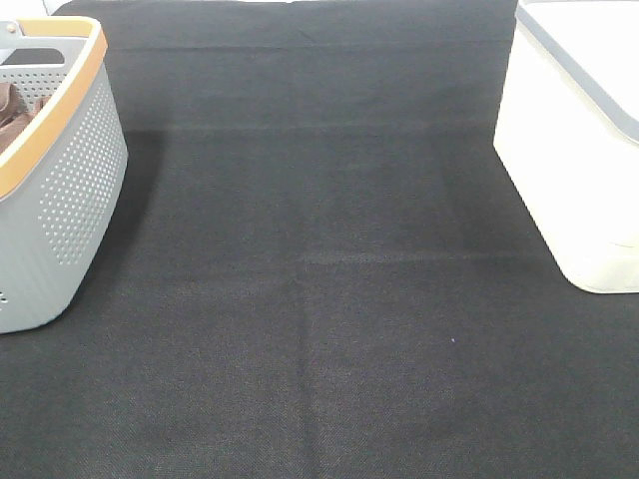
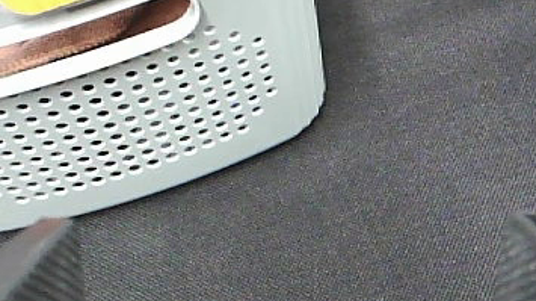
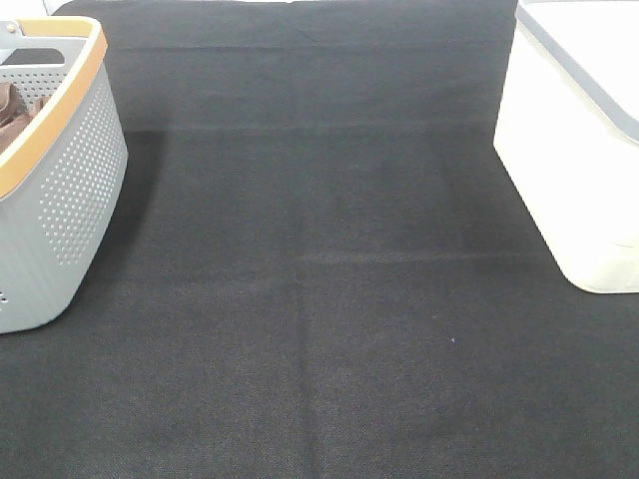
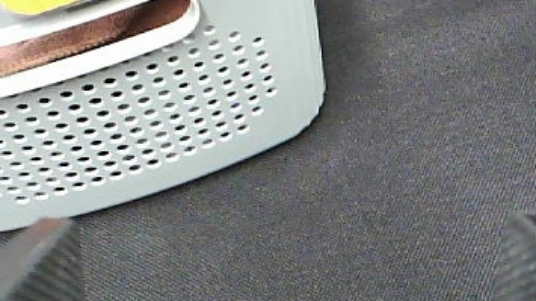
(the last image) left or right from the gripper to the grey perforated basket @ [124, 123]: left
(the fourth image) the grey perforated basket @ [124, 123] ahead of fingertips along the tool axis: 240mm
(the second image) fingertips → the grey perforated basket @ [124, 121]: 265mm
